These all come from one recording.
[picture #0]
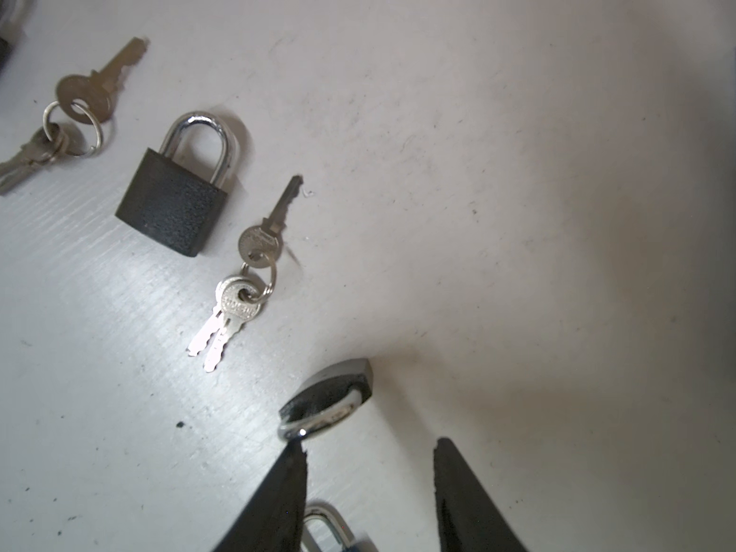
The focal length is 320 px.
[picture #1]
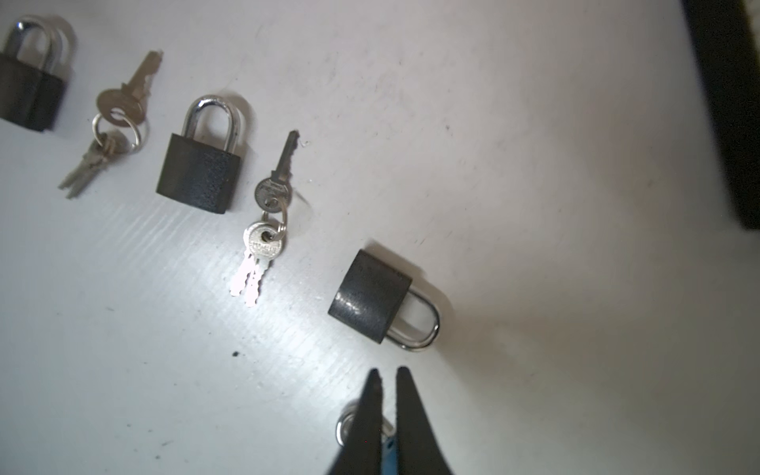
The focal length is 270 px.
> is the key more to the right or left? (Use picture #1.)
Left.
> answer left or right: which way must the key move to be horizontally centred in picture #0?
Right.
